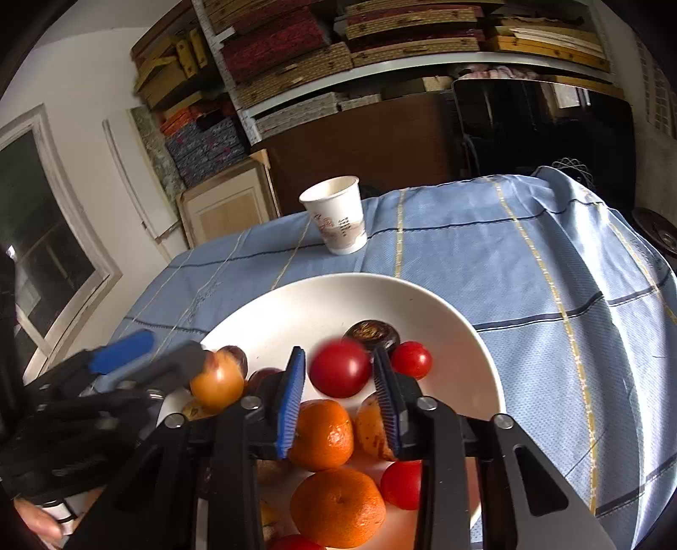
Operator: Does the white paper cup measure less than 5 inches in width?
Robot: Yes
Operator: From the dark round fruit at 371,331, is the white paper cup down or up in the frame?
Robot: Up
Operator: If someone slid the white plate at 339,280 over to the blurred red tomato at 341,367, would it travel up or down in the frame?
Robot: Down
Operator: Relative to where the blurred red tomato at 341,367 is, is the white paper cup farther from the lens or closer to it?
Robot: Farther
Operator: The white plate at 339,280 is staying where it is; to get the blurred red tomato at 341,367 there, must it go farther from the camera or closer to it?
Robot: Farther
